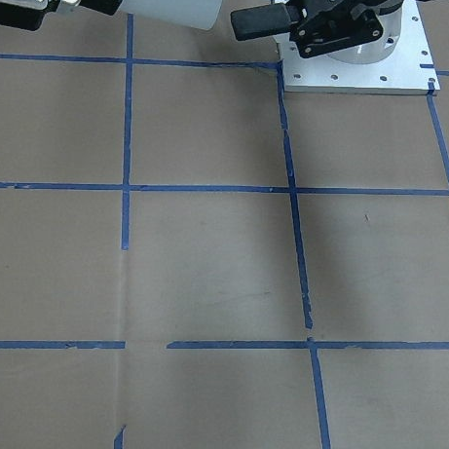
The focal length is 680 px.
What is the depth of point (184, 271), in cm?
90.7
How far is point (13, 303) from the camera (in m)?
0.872
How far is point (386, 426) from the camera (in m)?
0.819
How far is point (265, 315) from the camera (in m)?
0.879
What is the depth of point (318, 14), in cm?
44.5
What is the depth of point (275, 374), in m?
0.838
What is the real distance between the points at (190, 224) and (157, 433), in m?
0.292
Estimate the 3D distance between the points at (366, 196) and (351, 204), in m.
0.026
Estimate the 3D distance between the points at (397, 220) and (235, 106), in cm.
29.9
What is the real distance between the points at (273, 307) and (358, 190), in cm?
23.6
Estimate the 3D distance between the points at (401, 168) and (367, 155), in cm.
5.3
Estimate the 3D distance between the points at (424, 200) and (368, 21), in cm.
57.1
